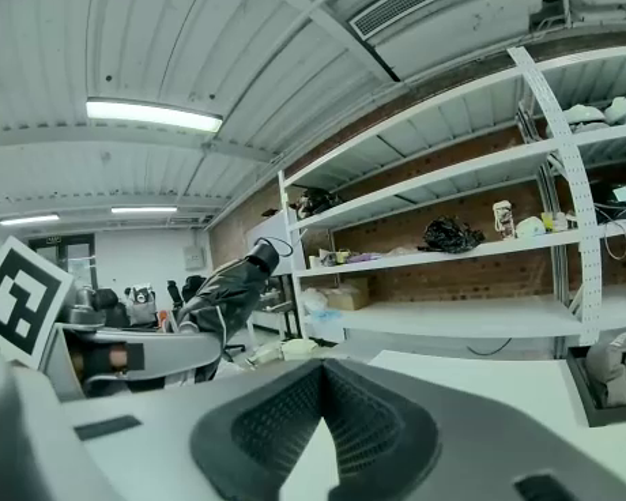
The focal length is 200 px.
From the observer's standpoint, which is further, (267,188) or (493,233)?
(267,188)

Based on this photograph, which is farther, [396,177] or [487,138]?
[396,177]

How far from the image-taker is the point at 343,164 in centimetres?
161.8

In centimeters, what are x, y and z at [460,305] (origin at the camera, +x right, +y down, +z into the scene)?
(107.2, 39.6, 125.0)

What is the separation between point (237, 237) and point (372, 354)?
3487 mm

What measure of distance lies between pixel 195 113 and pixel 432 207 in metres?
2.183

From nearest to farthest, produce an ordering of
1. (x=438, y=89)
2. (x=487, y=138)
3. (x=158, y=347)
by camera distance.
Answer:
(x=158, y=347), (x=487, y=138), (x=438, y=89)

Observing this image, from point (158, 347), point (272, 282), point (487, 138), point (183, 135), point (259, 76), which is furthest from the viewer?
point (272, 282)

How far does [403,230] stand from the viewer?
1709 mm

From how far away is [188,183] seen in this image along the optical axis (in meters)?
3.294

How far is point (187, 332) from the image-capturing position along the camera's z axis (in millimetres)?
146

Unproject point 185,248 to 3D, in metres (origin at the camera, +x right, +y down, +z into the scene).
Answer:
(-3.383, -0.080, 5.051)

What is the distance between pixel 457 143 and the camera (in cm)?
129.7

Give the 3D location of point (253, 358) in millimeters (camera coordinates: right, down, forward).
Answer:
(-633, 1122, 1958)

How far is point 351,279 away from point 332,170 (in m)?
1.036

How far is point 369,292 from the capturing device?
6.521ft

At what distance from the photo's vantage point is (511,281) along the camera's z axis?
3.604ft

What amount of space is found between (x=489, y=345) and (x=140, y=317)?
4.748m

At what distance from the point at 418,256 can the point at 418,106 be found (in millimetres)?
856

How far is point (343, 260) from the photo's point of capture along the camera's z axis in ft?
4.787

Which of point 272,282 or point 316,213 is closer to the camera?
point 316,213

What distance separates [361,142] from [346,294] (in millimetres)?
1187

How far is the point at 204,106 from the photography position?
5.982 ft
